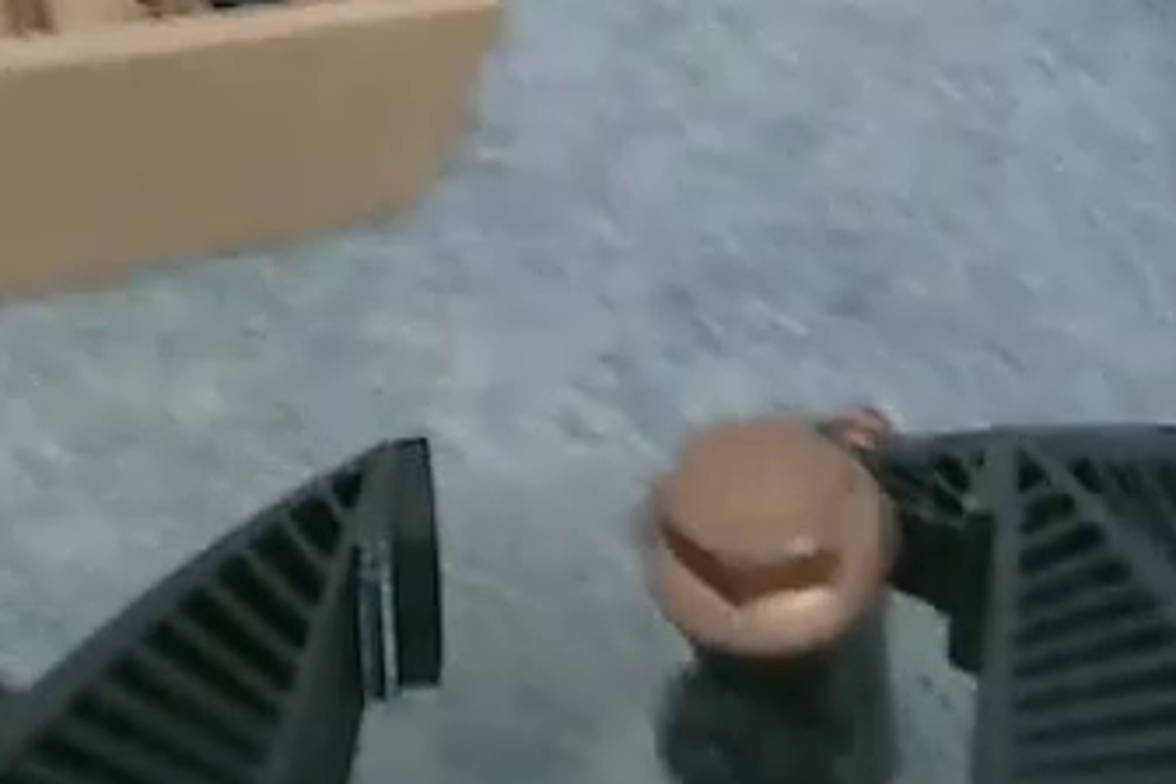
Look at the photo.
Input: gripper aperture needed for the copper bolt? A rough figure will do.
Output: It measures about 2 cm.
